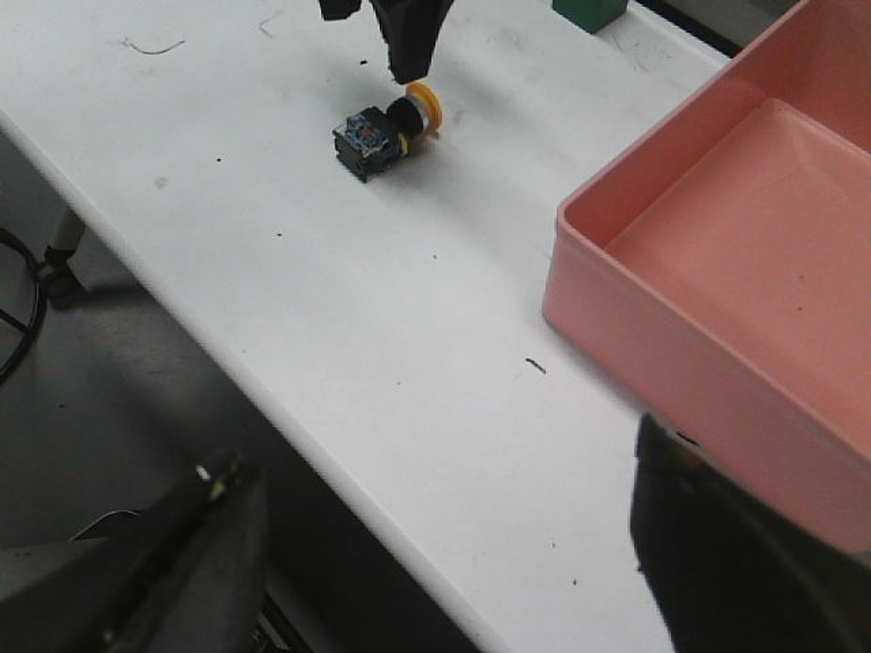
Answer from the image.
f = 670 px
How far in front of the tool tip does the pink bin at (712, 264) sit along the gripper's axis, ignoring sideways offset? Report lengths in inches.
approximately 13 inches
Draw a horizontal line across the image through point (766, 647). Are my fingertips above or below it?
above
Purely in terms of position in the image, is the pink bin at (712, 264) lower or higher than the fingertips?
higher
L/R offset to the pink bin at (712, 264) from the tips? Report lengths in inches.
right: 7 inches
